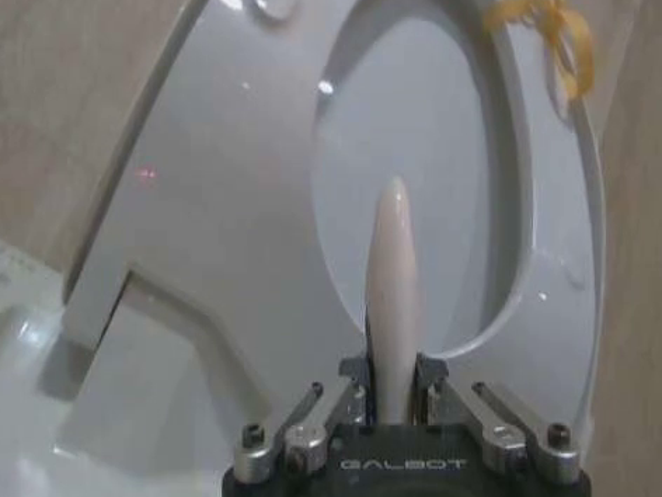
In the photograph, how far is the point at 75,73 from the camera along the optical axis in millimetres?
595

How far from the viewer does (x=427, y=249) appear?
1.374ft

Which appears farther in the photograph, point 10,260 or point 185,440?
point 10,260

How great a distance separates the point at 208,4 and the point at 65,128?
0.381 metres

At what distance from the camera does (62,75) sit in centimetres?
59.0

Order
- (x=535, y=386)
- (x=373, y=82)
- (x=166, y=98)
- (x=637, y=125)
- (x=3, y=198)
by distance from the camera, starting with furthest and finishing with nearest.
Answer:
(x=637, y=125) → (x=3, y=198) → (x=373, y=82) → (x=535, y=386) → (x=166, y=98)

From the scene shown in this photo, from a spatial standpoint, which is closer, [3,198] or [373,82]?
[373,82]

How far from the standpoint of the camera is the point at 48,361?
0.313 m

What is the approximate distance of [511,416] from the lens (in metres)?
0.141

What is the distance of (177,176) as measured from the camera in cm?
29.4

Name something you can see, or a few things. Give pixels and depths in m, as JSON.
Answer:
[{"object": "handle", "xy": [394, 294], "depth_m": 0.190}]

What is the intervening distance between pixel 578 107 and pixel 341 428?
1.389 ft

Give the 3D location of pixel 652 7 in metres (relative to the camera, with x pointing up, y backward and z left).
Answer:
(0.376, -0.876, -0.670)

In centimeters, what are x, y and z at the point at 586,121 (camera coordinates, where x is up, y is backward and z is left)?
(10.1, -45.4, -26.9)

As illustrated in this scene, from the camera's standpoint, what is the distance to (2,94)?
56.9cm

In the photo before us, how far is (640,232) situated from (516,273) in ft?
1.651

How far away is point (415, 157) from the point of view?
1.406 ft

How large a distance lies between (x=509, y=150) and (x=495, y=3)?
0.117 m
